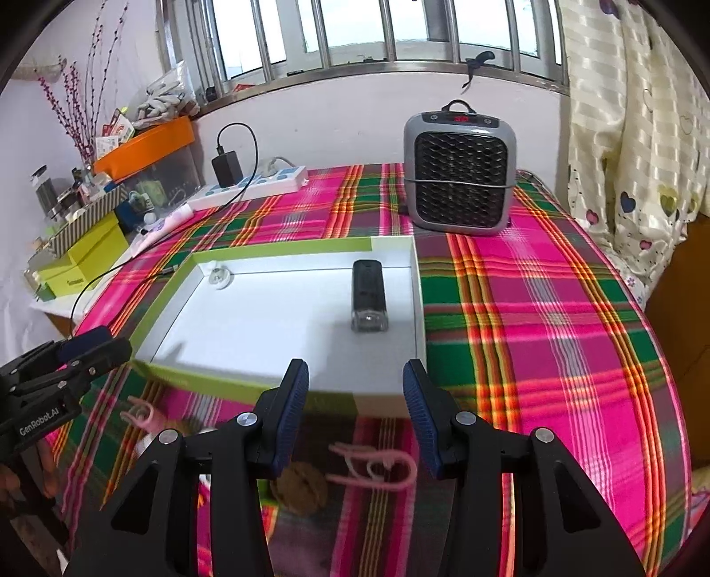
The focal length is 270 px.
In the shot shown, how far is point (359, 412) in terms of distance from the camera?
152 mm

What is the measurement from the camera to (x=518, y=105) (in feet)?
1.31

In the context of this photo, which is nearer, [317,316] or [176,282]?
[317,316]

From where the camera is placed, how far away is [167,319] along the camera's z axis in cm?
22.8

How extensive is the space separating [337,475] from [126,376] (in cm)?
23.0

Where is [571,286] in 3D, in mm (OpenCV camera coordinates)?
(215, -11, 206)

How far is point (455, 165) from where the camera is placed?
0.23 metres

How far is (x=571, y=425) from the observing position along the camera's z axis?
122 mm

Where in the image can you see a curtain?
(634, 133)

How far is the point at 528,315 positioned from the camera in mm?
190

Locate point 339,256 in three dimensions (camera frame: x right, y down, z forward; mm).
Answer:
(-13, -38, 250)

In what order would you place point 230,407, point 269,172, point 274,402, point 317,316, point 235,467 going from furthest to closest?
point 269,172 > point 317,316 > point 230,407 > point 274,402 > point 235,467

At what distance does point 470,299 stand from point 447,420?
6.22 inches

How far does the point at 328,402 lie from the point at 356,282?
10.2cm

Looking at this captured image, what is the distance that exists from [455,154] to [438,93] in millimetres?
366

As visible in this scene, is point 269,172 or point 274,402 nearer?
point 274,402

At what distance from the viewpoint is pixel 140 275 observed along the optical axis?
1.072ft

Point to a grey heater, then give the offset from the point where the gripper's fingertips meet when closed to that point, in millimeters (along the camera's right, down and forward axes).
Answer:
[461, 177], offset (105, -153, 104)

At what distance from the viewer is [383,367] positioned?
181mm
